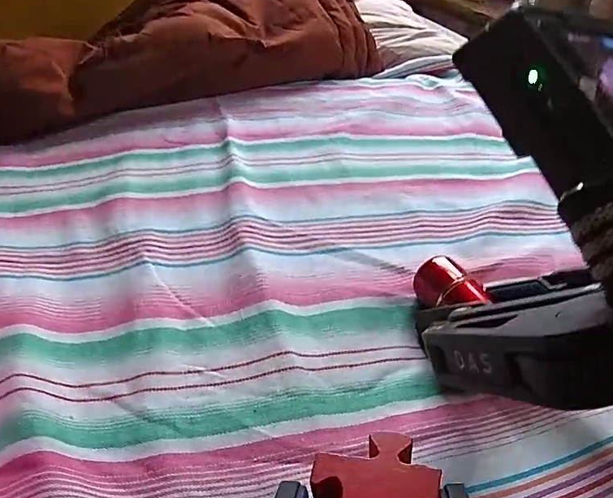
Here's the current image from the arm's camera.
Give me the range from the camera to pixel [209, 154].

Estimated at 13.9 inches.

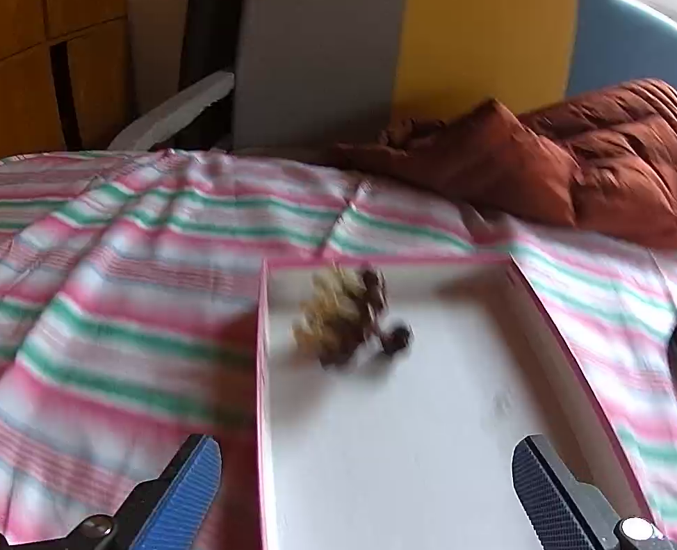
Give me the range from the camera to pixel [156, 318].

Estimated at 11.6 inches.

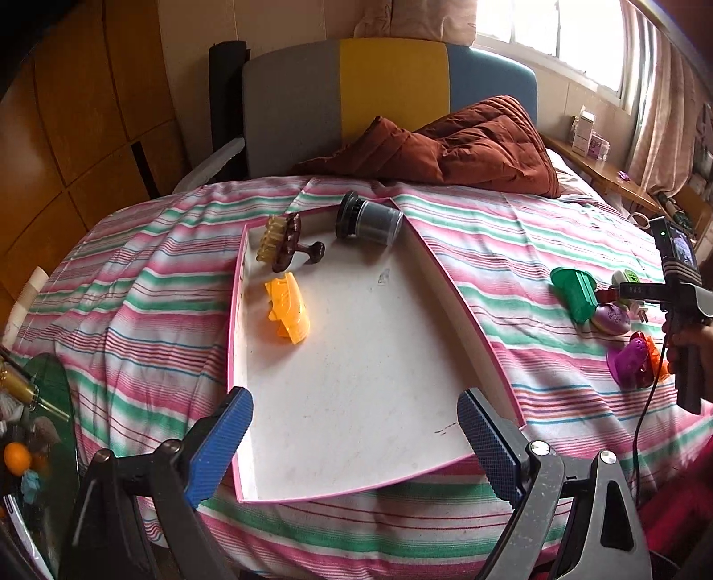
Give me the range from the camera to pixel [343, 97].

Estimated at 28.8 inches.

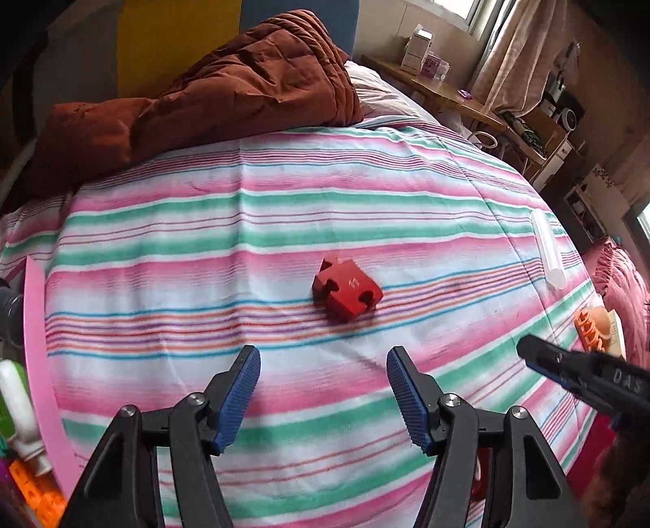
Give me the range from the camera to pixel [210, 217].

Estimated at 7.3 inches.

